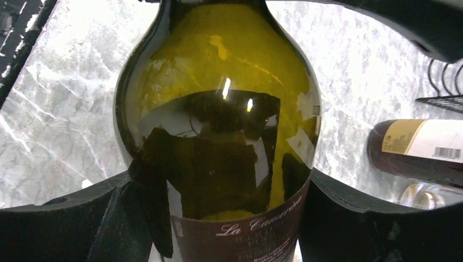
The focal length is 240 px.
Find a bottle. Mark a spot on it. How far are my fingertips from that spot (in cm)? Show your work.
Where the fingertips would meet: at (226, 159), depth: about 14.9 cm
Bottle: at (217, 119), depth: about 6.4 cm
Forward = object depth - fingertip depth = 6.4 - 14.9 = -8.5 cm
Right of the fingertips: about 0.1 cm
Down from the fingertips: about -2.1 cm
Distance = sqrt(forward^2 + right^2 + down^2) = sqrt((-8.5)^2 + 0.1^2 + (-2.1)^2) = 8.8 cm
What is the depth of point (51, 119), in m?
0.181
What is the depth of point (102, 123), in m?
0.195
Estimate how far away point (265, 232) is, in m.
0.077
